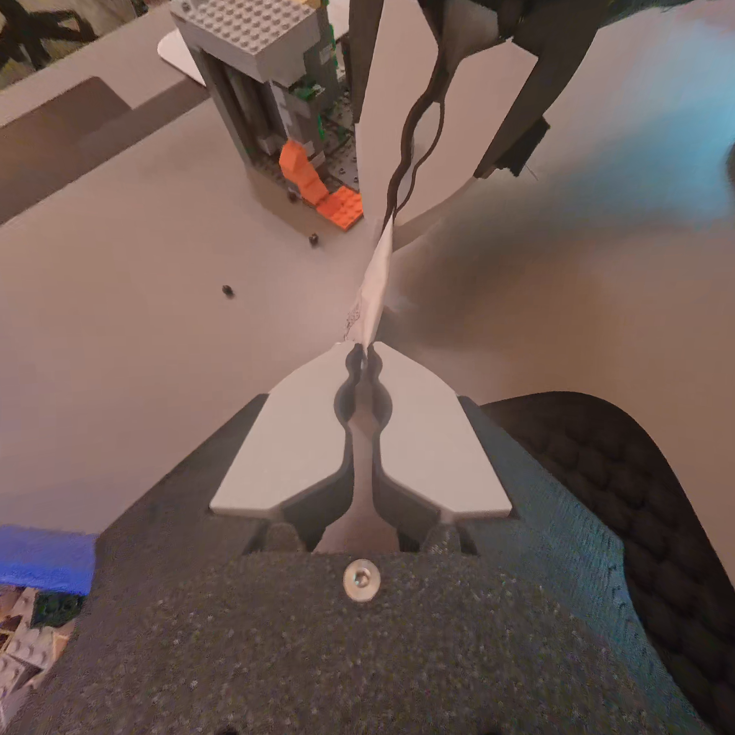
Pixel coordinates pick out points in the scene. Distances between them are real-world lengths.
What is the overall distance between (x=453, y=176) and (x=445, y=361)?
0.343 ft

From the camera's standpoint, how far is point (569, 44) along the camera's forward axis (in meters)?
0.109

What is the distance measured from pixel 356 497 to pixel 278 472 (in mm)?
121

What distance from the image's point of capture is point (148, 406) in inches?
8.19

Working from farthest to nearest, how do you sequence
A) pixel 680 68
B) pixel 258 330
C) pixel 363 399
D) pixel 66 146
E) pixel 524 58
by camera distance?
pixel 66 146 > pixel 680 68 > pixel 258 330 > pixel 363 399 > pixel 524 58

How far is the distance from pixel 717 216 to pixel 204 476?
351 mm

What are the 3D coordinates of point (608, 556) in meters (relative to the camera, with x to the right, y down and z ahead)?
(0.110, 0.086, 0.140)

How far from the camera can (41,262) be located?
25.7 cm

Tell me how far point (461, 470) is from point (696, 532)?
0.161 meters

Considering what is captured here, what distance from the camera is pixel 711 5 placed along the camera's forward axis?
0.976ft

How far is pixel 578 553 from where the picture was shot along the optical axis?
0.187 ft

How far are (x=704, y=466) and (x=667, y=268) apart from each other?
13.1cm

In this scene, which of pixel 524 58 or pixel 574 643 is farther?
pixel 524 58

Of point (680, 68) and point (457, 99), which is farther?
point (680, 68)

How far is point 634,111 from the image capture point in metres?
0.260

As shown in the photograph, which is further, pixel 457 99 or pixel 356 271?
pixel 356 271

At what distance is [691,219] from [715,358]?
108mm

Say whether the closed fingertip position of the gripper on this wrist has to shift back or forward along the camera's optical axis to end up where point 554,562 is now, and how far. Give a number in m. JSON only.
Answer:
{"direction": "back", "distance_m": 0.088}

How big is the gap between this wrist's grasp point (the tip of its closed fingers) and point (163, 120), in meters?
0.350

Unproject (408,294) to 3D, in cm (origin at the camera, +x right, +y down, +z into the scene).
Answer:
(2.9, -5.3, 22.1)

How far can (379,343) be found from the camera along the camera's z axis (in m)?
0.122

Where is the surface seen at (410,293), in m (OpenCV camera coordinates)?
(0.031, -0.053, 0.221)

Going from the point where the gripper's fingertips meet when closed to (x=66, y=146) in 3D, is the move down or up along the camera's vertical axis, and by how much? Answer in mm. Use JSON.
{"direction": "up", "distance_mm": 208}

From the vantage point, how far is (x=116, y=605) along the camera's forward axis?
0.049 meters

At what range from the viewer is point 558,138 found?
0.258 m

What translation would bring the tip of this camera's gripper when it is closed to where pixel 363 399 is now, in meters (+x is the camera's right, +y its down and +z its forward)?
(-0.001, 0.029, 0.054)

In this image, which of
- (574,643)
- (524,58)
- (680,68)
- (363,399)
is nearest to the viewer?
(574,643)
